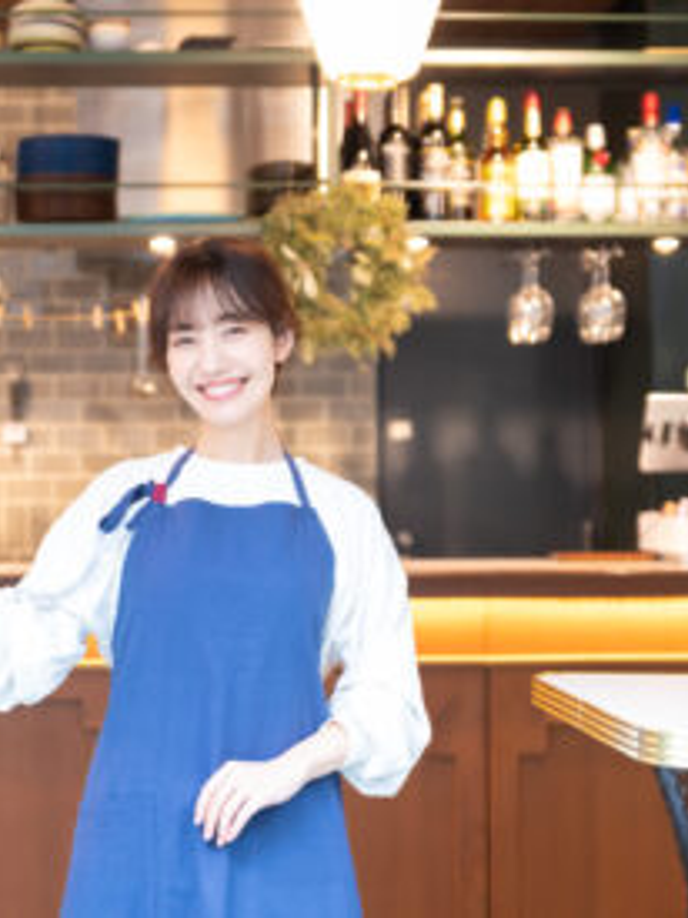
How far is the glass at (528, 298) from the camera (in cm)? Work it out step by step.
Opposite edges: (531, 251), (531, 346)
True span ≈ 21.5 cm
Apparent span = 346 - 251 = 95 px
Focal length ≈ 2140 px
Distance from the camera = focal length × true span / apparent span = 2140 × 21.5 / 95 = 484.3 cm
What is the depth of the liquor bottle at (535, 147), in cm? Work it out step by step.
Opposite edges: (530, 90), (535, 220)
True span ≈ 30.0 cm
Apparent span = √((535 - 530)² + (220 - 90)²) = 130 px
Distance from the camera = focal length × true span / apparent span = 2140 × 30.0 / 130 = 493.8 cm
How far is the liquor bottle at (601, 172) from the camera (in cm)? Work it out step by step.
Opposite edges: (599, 122), (598, 221)
True span ≈ 22.8 cm
Apparent span = √((599 - 598)² + (221 - 122)²) = 99 px
Distance from the camera = focal length × true span / apparent span = 2140 × 22.8 / 99 = 492.8 cm
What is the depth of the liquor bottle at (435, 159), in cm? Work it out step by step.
Opposite edges: (433, 82), (433, 220)
True span ≈ 31.7 cm
Apparent span = 220 - 82 = 138 px
Distance from the camera = focal length × true span / apparent span = 2140 × 31.7 / 138 = 491.6 cm
